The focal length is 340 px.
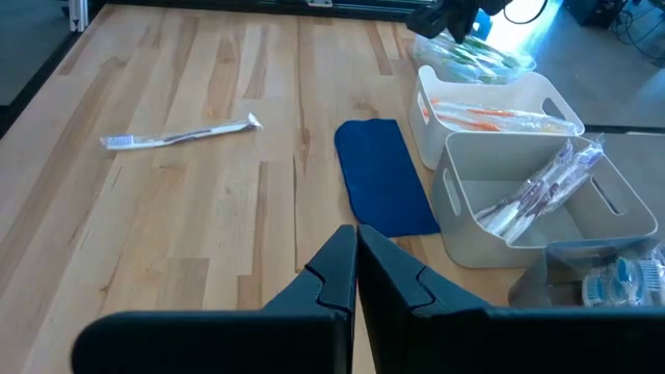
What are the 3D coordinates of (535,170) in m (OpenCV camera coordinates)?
(0.269, -0.017, 0.440)

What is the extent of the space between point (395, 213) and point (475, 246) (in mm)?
97

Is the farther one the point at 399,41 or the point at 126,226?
the point at 399,41

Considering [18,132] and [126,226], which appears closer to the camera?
[126,226]

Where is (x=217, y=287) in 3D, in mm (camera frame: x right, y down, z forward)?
(-110, 101, 328)

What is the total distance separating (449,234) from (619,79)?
2843mm

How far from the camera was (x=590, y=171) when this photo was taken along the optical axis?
37.7 centimetres

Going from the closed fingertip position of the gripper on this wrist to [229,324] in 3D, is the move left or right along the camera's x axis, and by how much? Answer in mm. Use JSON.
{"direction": "left", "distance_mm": 21}

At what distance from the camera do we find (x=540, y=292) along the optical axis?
1.014 feet

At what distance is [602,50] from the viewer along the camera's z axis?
2.602 meters

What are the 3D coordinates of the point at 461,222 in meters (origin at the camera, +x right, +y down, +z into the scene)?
(0.131, 0.039, 0.338)

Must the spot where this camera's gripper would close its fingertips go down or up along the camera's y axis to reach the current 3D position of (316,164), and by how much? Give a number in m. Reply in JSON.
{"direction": "up", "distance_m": 0.044}

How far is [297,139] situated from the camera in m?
0.467

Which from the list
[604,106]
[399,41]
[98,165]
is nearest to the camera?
[98,165]

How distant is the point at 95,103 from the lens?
47.1 cm

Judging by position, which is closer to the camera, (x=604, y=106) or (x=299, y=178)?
(x=299, y=178)

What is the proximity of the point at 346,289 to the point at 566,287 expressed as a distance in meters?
0.397

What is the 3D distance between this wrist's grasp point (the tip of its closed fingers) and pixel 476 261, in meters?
0.290

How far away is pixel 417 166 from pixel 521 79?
217 millimetres

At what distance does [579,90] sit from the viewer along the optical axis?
2.197 m

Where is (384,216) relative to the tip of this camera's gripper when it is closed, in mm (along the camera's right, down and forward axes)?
(53, 19, 285)

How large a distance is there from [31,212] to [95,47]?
0.333m

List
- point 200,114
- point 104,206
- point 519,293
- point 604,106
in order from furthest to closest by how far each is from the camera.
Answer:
point 604,106 > point 200,114 > point 104,206 > point 519,293

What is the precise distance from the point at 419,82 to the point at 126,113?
1.325ft

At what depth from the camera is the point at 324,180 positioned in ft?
1.402

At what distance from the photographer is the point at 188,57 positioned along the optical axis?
22.16 inches

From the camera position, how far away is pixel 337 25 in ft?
2.252
